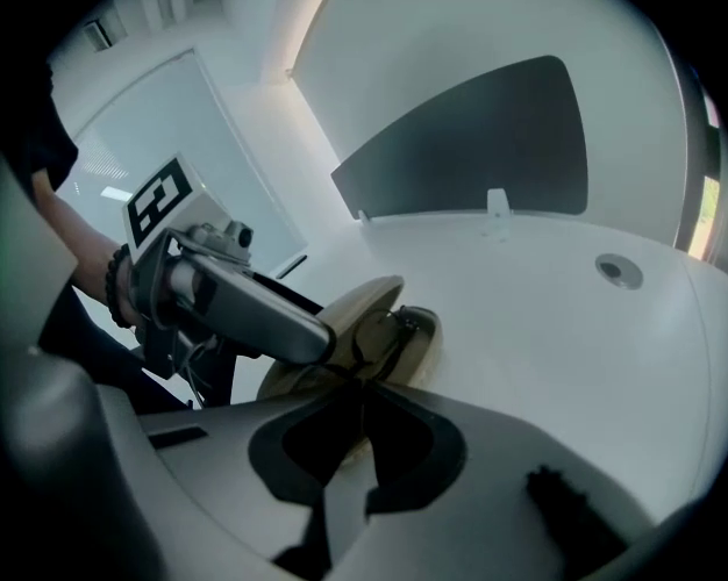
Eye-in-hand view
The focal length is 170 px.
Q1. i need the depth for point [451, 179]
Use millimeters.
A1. 313 millimeters

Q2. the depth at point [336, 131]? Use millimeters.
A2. 684 millimeters

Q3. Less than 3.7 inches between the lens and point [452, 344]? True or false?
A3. False

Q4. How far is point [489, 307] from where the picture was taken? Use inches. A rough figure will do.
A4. 7 inches

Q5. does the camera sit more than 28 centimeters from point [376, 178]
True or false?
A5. True

